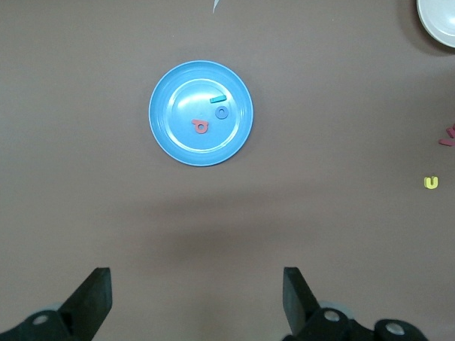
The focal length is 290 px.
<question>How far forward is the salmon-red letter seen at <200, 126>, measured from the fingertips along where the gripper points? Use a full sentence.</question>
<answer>In the pointing direction, the distance still to close between the jaws and the salmon-red letter seen at <200, 126> is 418 mm.</answer>
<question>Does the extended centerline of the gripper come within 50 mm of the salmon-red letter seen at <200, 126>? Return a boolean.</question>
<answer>False</answer>
